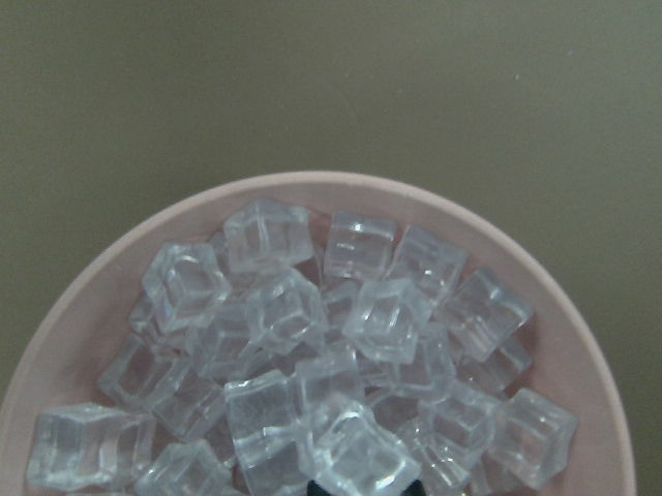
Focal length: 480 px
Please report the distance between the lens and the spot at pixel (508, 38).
The depth is 263 mm.
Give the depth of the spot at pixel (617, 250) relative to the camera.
Approximately 255 mm.
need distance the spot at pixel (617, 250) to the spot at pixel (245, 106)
212 mm
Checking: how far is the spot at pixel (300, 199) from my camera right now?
That's 171 mm.
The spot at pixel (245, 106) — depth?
258 mm.
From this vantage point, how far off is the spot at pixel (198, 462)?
Roughly 180 mm from the viewpoint.
